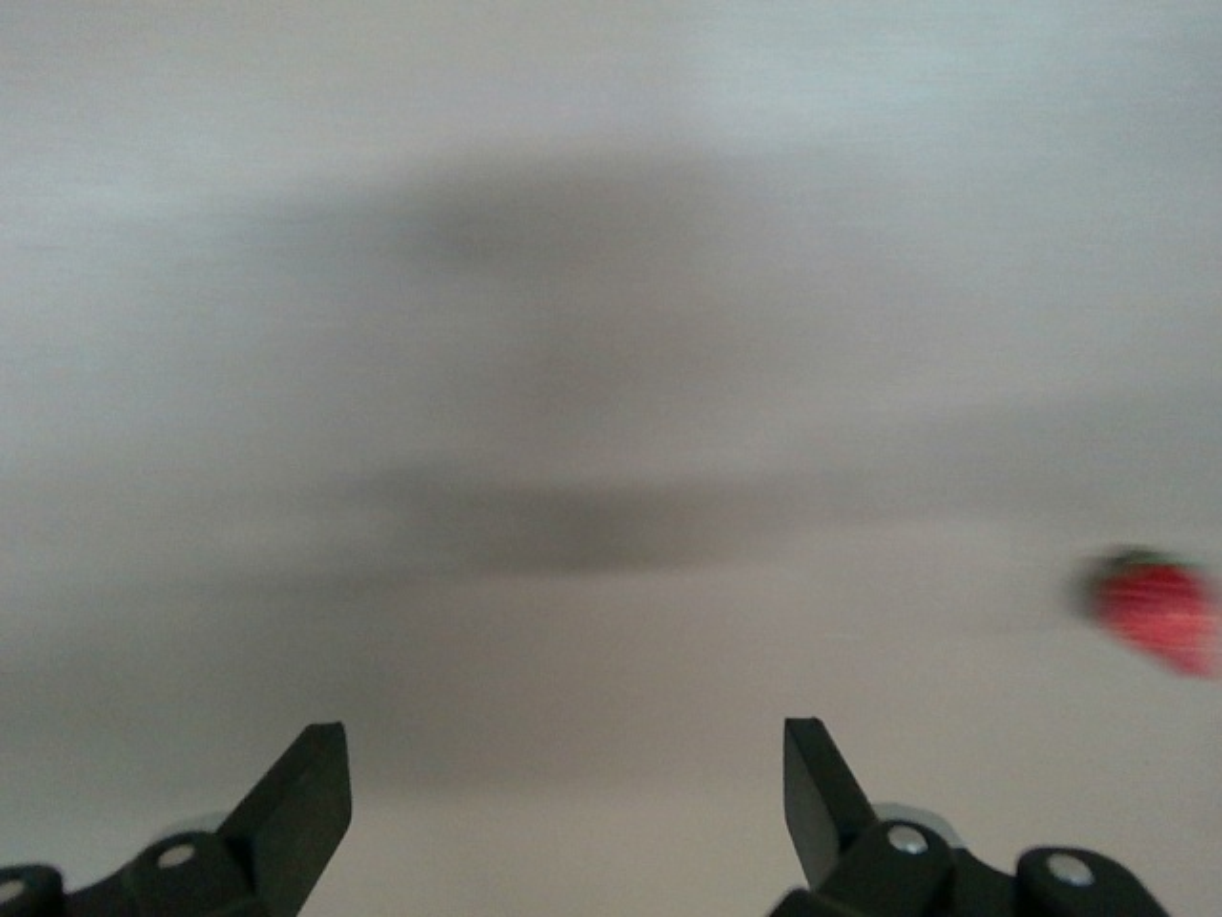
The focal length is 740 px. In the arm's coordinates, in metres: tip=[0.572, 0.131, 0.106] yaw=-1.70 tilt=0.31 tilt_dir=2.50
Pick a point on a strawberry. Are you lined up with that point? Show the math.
Strawberry: pixel (1154, 612)
Where the gripper would land: (630, 510)
Offset right in the picture ≈ 0.171 m
Offset up in the picture ≈ -0.016 m
Picture right, in the arm's axes = (cos(yaw), sin(yaw)) = (cos(-1.70), sin(-1.70)) = (-0.129, -0.992)
Picture up, in the arm's axes = (-sin(yaw), cos(yaw)) = (0.992, -0.129)
Move = offset right × picture right + offset up × picture up = 0.171 × (-0.129, -0.992) + (-0.016) × (0.992, -0.129) = (-0.038, -0.168) m
New position = tip + move = (0.572, 0.131) + (-0.038, -0.168) = (0.534, -0.037) m
Length of the move = √((-0.038)² + (-0.168)²) = 0.172 m
Lined up (within 0.02 m)? 0.172 ≥ 0.02, so no
